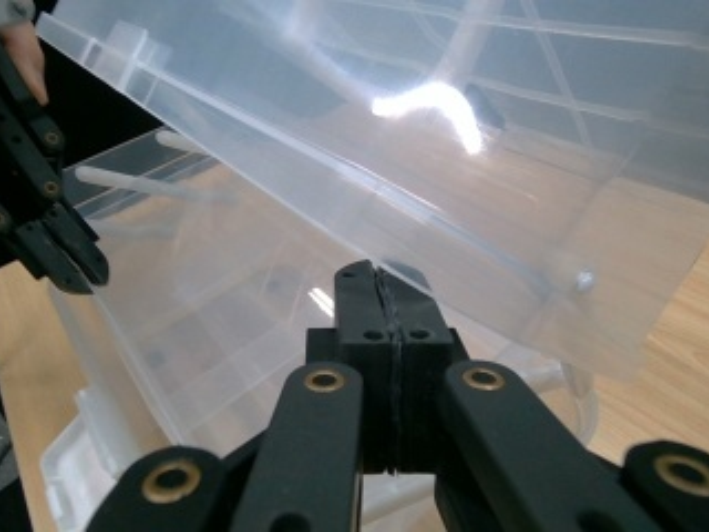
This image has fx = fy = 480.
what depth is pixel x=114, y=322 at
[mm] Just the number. 365
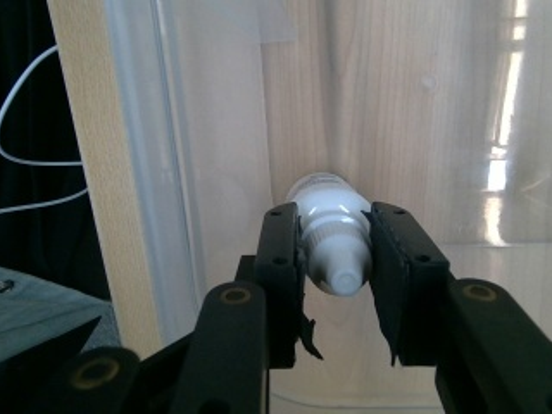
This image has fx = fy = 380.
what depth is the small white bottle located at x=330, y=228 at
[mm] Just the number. 97
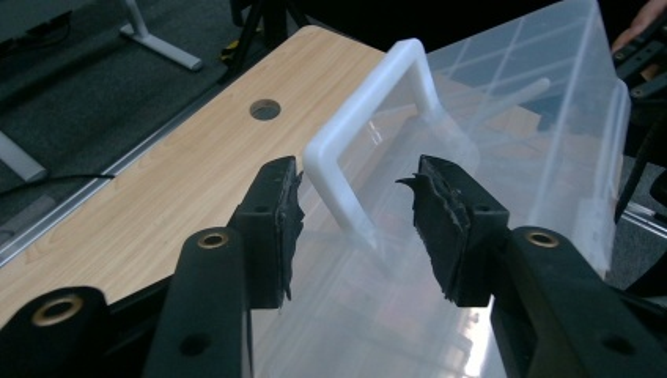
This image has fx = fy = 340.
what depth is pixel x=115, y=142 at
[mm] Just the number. 1300
